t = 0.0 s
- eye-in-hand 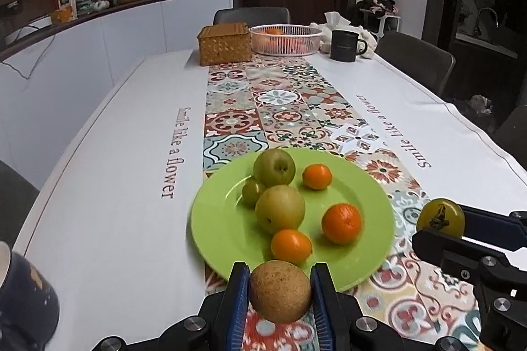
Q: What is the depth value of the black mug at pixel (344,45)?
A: 76.7 cm
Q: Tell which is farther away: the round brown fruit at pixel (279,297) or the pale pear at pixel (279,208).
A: the pale pear
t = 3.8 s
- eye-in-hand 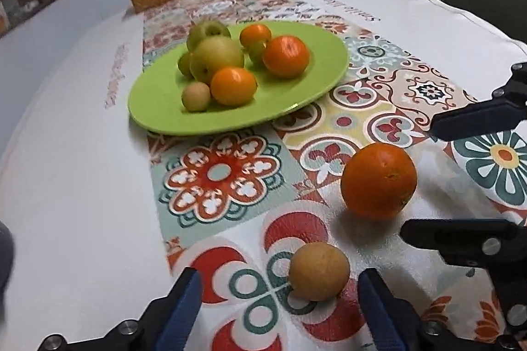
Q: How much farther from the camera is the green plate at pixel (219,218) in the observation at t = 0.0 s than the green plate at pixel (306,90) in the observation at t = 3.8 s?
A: 8.8 cm
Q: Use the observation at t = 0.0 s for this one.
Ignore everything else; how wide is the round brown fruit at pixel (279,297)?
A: 2.4 cm
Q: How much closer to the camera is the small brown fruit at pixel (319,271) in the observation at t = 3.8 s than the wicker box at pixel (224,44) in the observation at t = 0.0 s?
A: 60.6 cm
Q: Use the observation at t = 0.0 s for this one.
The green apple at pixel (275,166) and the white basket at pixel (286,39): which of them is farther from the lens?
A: the white basket
